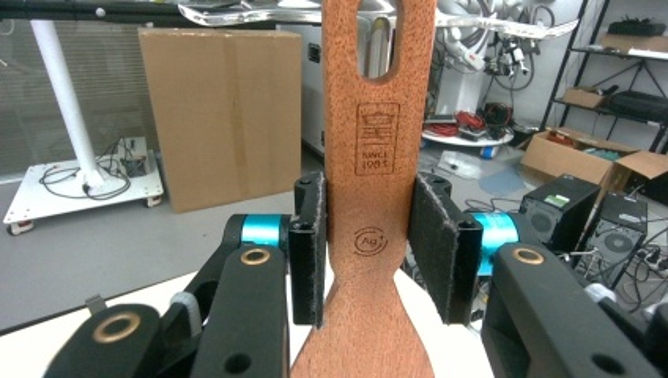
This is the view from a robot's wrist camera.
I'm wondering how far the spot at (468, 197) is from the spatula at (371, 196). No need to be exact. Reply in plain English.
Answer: I'd say 2.2 m.
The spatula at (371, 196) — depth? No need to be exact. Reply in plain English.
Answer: Maybe 0.1 m.
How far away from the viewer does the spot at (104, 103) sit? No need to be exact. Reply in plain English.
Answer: About 2.0 m.
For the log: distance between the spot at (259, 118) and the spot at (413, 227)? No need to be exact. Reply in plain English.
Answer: Best guess: 1.8 m.
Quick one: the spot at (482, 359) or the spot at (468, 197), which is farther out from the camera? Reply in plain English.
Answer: The spot at (468, 197) is the farther one.
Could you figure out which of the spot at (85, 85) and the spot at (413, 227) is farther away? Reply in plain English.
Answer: That would be the spot at (85, 85).
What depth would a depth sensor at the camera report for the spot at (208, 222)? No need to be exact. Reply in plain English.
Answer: Around 1.7 m.
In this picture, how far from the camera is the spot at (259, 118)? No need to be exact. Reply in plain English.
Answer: Looks like 1.8 m.
